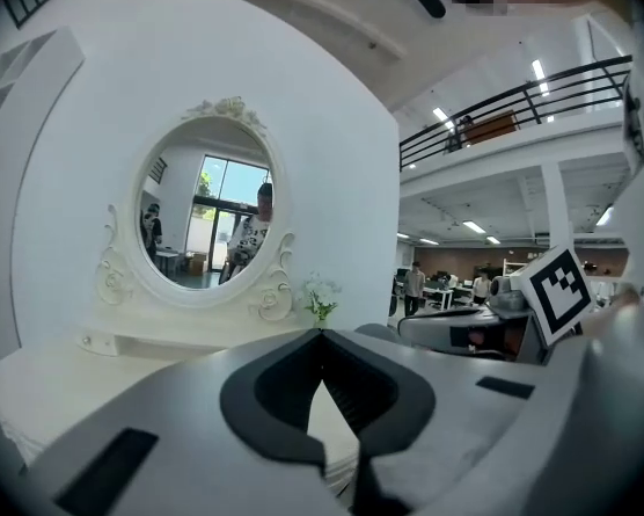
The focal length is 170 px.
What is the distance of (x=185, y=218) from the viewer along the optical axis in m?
0.40

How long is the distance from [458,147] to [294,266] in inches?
127.70

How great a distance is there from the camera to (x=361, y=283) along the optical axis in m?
0.71

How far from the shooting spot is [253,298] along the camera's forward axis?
48.9 cm

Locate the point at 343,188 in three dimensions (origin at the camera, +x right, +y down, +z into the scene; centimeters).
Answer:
(8.0, -25.9, 61.6)

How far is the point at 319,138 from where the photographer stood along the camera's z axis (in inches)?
21.23

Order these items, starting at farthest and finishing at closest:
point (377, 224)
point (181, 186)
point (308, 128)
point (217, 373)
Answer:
point (377, 224) > point (308, 128) > point (181, 186) > point (217, 373)

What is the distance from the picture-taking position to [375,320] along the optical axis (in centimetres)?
78.9

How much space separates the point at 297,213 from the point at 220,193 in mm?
236

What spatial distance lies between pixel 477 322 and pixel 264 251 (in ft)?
1.59

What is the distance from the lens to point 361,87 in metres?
0.62

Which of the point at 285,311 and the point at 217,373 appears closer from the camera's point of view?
the point at 217,373

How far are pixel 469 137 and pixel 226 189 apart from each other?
3428 mm

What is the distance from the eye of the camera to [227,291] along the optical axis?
0.45 meters

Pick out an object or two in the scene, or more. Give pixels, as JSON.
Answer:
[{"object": "mirror", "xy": [207, 219]}, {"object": "tabletop", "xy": [44, 389]}]

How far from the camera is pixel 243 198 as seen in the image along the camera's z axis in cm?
47.3

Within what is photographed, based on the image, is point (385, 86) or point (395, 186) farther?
point (385, 86)

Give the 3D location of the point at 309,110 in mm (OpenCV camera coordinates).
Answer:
(-45, -528, 507)
